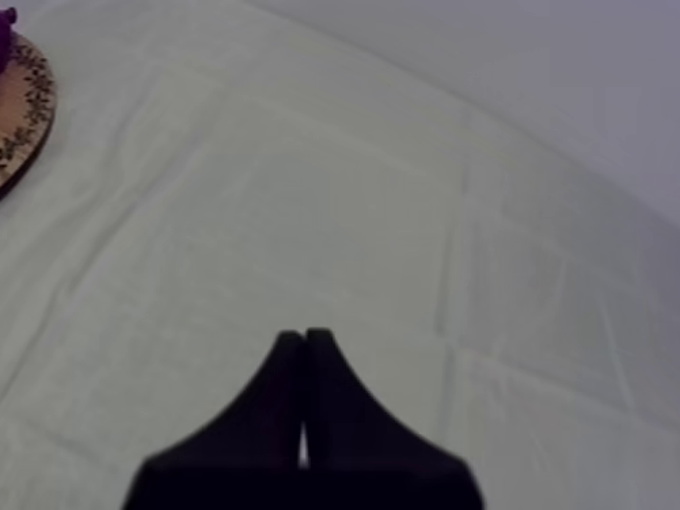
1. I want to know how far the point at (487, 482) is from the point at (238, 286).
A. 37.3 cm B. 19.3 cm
B
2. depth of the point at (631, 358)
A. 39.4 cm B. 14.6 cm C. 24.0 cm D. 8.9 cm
A
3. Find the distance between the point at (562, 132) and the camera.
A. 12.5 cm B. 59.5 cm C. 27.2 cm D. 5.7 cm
B
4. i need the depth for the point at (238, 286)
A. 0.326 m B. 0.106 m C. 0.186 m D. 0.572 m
A
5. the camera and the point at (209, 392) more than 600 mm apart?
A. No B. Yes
A
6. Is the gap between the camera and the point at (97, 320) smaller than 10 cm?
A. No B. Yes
A
